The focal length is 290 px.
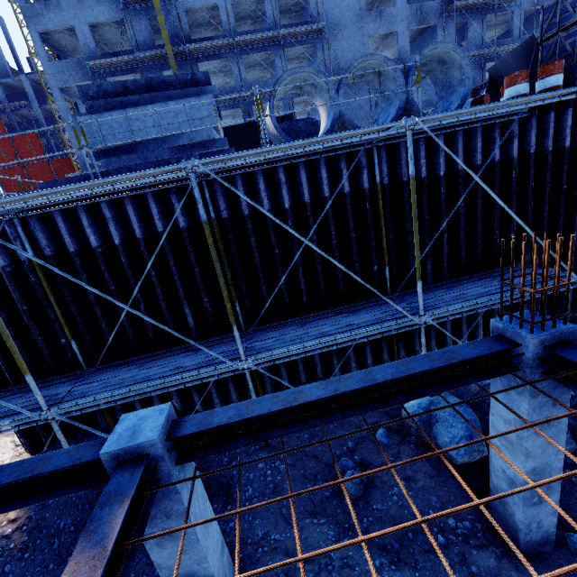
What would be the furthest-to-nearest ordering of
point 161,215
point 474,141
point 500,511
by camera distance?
point 474,141
point 161,215
point 500,511

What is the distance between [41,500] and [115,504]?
1.43 m

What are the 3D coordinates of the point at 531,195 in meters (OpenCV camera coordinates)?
(6.51, -2.50, 7.73)

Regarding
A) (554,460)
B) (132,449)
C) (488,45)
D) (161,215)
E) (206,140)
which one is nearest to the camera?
(132,449)

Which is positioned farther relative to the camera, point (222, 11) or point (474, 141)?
point (222, 11)

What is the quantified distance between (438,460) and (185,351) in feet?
19.6

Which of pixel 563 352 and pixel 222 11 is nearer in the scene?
pixel 563 352

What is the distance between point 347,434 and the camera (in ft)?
9.64

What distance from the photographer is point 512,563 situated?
4.41 m

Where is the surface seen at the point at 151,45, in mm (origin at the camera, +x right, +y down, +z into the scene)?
(-11847, -20936, 24859)

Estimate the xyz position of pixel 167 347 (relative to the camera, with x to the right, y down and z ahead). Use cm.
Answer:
(-318, 155, 757)

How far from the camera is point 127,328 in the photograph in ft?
23.5

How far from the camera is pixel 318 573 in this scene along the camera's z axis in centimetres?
450

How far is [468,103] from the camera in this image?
8.11m

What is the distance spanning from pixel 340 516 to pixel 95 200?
26.3ft

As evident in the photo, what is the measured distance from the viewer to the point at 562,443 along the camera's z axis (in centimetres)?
397

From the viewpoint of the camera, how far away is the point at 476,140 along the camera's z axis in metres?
7.14

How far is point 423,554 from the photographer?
4.65 metres

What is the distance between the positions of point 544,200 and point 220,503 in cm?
1101

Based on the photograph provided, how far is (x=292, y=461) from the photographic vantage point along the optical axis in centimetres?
631

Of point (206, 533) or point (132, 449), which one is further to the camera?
point (206, 533)

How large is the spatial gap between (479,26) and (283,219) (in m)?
36.8

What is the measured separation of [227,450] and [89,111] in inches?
422
